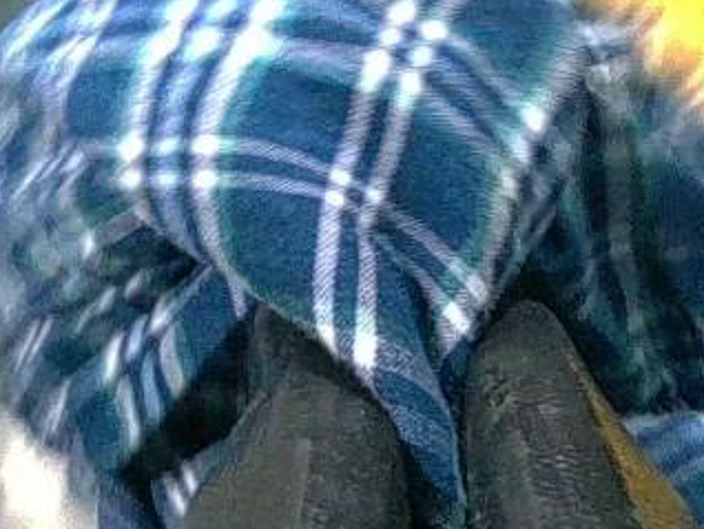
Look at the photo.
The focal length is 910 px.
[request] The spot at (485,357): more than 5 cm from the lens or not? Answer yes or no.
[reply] yes
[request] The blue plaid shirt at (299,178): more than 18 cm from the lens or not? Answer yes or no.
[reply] no
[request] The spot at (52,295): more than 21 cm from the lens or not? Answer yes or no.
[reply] no
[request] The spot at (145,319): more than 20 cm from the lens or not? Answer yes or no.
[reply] no
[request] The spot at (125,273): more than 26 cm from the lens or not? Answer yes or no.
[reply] no
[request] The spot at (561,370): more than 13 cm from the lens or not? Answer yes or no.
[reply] no
